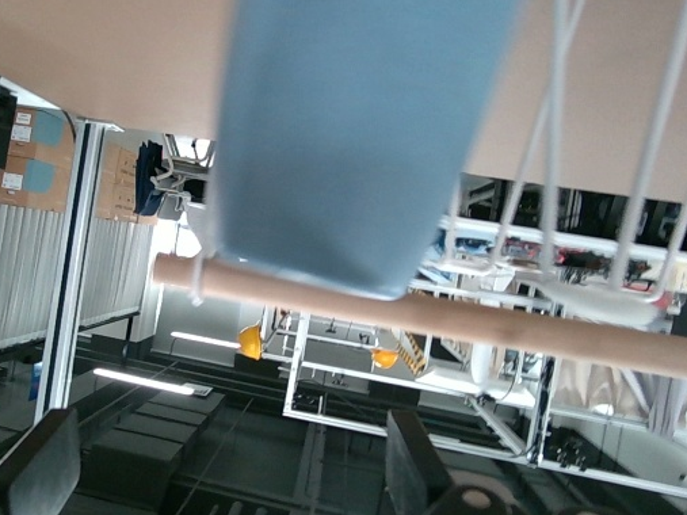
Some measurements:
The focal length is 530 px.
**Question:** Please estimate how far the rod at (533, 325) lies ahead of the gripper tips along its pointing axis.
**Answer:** 0.010 m

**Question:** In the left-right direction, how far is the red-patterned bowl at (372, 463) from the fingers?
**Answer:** Not visible

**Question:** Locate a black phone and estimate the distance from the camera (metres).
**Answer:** Not in this picture

